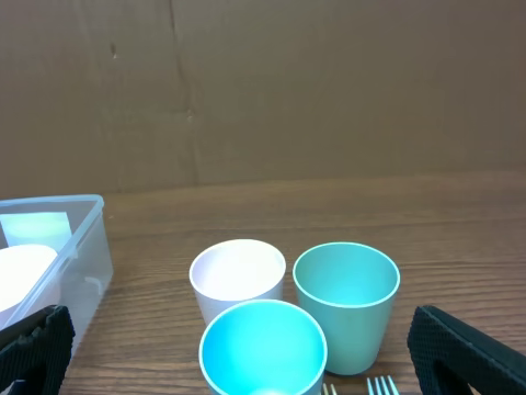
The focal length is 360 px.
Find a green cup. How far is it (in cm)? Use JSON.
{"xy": [344, 273], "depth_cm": 30.6}
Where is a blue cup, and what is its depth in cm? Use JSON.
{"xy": [264, 341], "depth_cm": 25.2}
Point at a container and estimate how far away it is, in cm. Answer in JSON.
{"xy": [57, 221], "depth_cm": 40.4}
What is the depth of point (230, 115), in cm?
58.3
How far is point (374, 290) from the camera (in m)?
0.29
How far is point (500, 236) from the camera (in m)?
0.42
